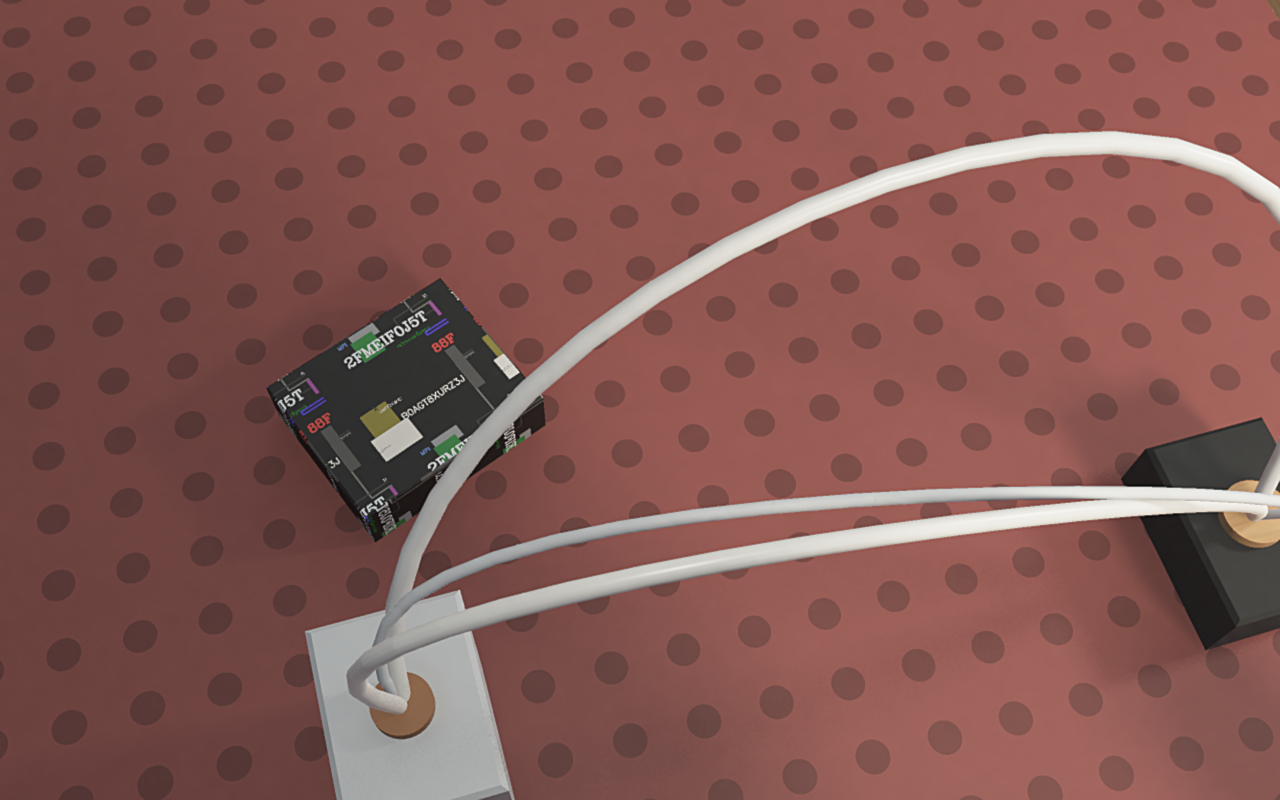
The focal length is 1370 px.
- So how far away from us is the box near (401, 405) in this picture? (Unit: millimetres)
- about 566 millimeters
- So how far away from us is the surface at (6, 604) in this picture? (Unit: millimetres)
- about 552 millimeters
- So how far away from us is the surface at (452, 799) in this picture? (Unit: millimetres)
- about 427 millimeters
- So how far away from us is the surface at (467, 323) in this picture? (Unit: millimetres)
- about 584 millimeters
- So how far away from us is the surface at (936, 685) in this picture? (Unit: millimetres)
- about 544 millimeters
